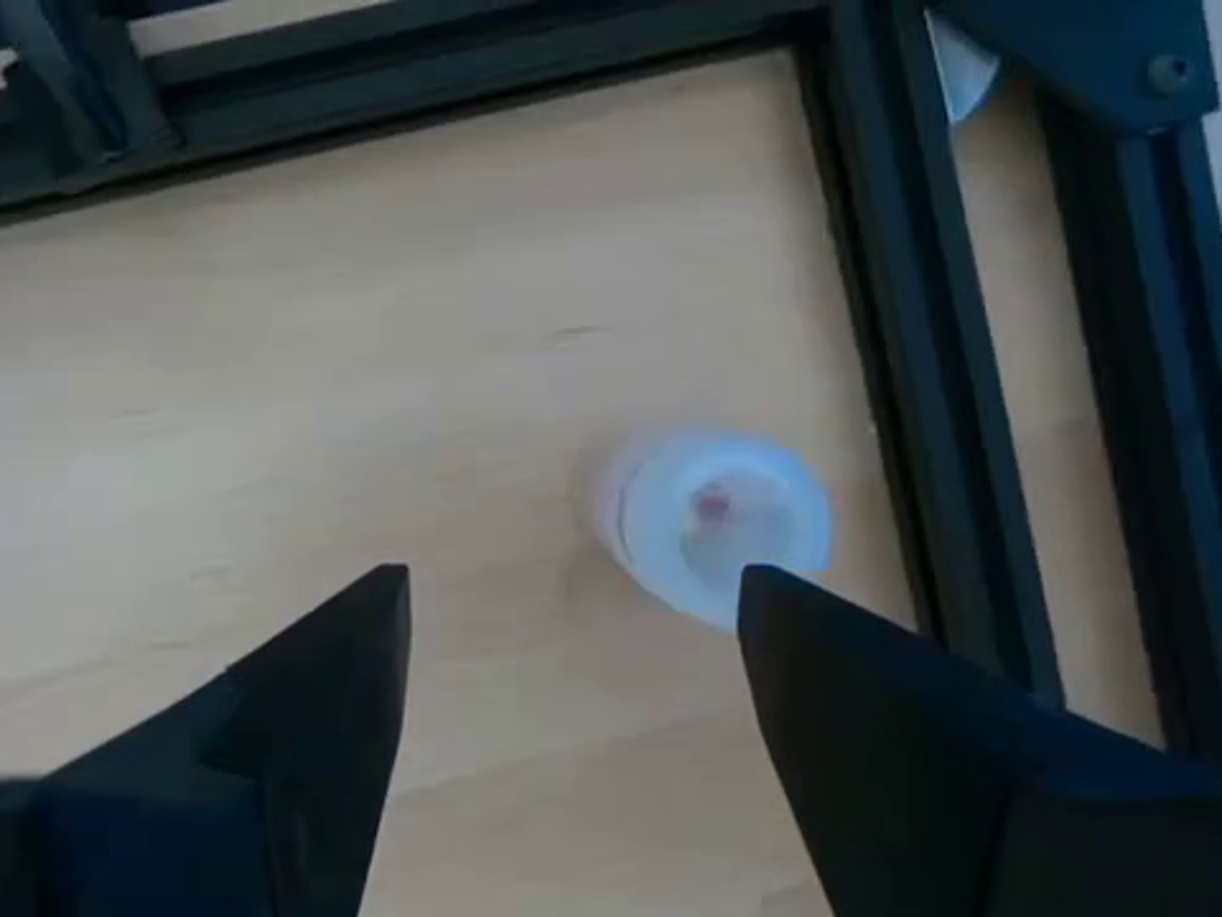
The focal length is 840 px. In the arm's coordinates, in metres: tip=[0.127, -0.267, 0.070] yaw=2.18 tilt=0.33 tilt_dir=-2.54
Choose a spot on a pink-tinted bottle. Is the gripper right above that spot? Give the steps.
Pink-tinted bottle: at (714, 518)
Going straight down, the gripper lands at: (554, 531)
Gap right in the picture ~ 0.022 m
Gap up in the picture ~ 0.009 m
Picture right, in the arm's axes = (cos(yaw), sin(yaw)) = (cos(2.18), sin(2.18)) = (-0.572, 0.820)
Picture up, in the arm's axes = (-sin(yaw), cos(yaw)) = (-0.820, -0.572)
Move = gap right * picture right + gap up * picture up = 0.022 * (-0.572, 0.820) + 0.009 * (-0.820, -0.572) = (-0.020, 0.013) m
Target = tip + move = (0.127, -0.267) + (-0.020, 0.013) = (0.107, -0.254) m
Distance to move = sqrt((-0.020)**2 + 0.013**2) = 0.024 m
Lined up (within 0.02 m)? 0.024 >= 0.02, so no
